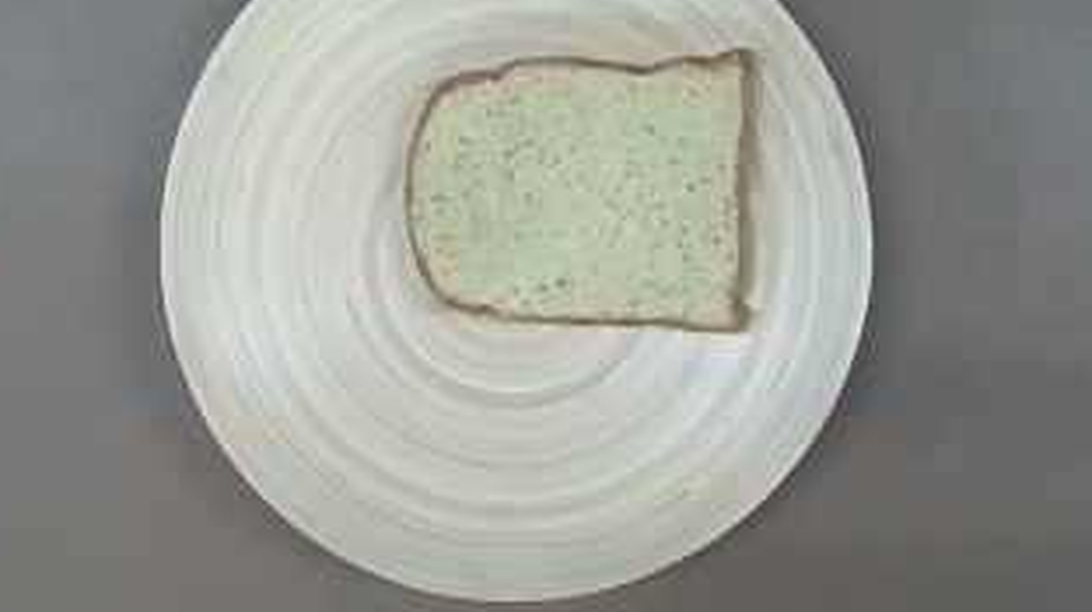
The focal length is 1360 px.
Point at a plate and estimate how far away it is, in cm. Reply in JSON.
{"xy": [477, 459], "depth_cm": 62.5}
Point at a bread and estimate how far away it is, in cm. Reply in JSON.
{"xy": [572, 183], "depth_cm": 58.3}
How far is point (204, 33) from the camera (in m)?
0.61
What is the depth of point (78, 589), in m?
0.66
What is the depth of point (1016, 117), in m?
0.60
